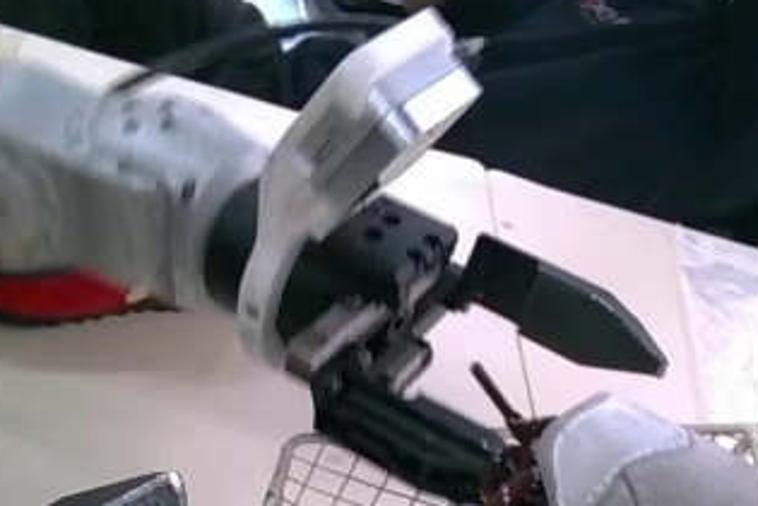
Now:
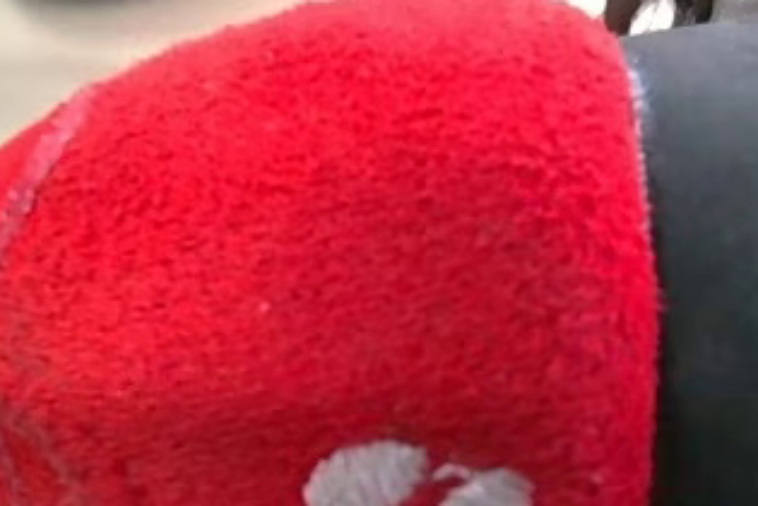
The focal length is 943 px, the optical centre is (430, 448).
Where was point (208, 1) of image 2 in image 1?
[136, 357]
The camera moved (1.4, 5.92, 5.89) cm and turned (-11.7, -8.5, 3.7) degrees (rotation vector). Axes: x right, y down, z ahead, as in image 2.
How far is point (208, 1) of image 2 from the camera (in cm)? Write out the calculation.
Same point in image 1: (136, 357)
Lens distortion: small
Without the rotation = (136, 357) rotated by (11.7, 8.5, -3.7) degrees = (264, 178)
Disparity in y = 178 − 1 = 177 px
Pixels from centre = 178 − 448 = -270 px
Depth = (focal length × move down − pixels from centre × move ahead) / disparity = (943 × 5.92 − (-270) × 5.89) / 177 = (5582.56 − (-1590.3)) / 177 = 7172.86 / 177 = 40.5 cm
